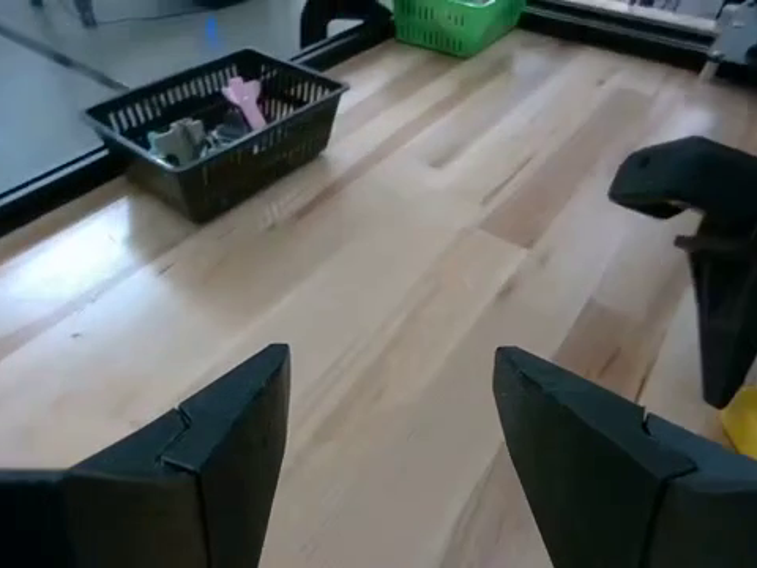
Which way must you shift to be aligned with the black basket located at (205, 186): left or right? left
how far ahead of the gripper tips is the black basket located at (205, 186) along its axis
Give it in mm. 220 mm
